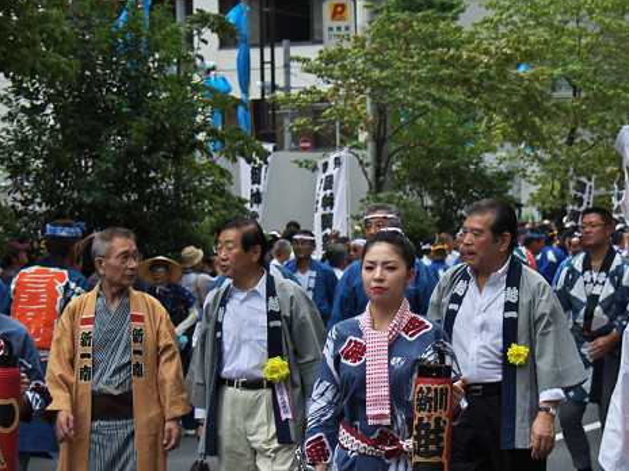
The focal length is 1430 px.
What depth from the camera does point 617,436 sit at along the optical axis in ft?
17.4

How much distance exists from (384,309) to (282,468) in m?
2.07

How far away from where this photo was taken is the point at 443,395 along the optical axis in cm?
532

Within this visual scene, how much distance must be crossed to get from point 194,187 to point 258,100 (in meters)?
33.5

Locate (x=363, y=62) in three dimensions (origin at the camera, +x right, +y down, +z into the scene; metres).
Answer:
(0.85, -2.95, 24.49)

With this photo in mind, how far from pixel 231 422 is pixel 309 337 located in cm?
62

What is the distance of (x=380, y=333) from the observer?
5.58 meters

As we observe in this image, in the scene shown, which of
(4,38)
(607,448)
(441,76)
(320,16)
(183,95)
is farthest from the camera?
(320,16)

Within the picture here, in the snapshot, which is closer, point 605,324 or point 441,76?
point 605,324

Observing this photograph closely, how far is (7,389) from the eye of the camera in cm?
582

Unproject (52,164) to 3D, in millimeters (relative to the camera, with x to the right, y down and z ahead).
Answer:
(-2877, -779, 15900)

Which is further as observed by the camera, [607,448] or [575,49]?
[575,49]

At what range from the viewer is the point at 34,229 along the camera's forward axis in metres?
16.1

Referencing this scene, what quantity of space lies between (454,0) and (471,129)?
526 inches

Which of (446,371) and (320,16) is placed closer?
(446,371)

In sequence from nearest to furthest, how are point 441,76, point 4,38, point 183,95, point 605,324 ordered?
point 605,324 → point 4,38 → point 183,95 → point 441,76

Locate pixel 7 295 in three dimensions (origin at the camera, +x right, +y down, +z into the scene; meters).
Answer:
(-2.49, 0.49, 11.74)

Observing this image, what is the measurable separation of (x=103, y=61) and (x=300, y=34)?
112 ft

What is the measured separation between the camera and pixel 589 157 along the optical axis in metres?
31.4

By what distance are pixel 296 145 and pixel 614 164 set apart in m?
18.3

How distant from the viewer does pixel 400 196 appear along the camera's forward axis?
2661 centimetres

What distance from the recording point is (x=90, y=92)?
15.9m

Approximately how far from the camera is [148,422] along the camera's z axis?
7231mm
